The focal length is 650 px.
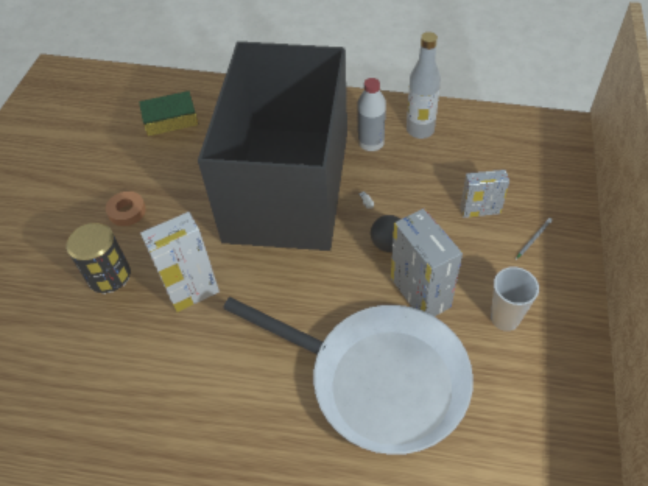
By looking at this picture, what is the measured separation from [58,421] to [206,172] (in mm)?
435

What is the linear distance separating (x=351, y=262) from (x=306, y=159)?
264 millimetres

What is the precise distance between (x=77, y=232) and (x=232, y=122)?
0.327 m

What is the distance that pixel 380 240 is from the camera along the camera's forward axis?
1133 mm

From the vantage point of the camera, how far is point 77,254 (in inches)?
42.05

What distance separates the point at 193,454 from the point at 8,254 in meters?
0.524

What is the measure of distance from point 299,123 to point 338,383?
0.566 metres

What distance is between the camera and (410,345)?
106.1 centimetres

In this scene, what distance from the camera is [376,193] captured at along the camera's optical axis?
4.124 feet

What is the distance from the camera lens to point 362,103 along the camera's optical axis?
123.8 centimetres

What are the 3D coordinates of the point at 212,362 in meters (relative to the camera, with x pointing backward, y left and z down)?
(-1.067, 0.177, 0.190)

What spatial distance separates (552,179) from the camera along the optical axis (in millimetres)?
1258

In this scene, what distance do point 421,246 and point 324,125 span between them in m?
0.457

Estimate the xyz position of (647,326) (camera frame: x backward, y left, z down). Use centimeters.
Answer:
(-89.1, -45.3, 11.7)

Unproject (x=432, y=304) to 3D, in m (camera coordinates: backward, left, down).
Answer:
(-1.052, -0.176, 0.099)

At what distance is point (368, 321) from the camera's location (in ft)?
3.492

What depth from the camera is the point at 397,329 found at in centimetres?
107.3

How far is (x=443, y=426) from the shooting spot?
96.7 centimetres
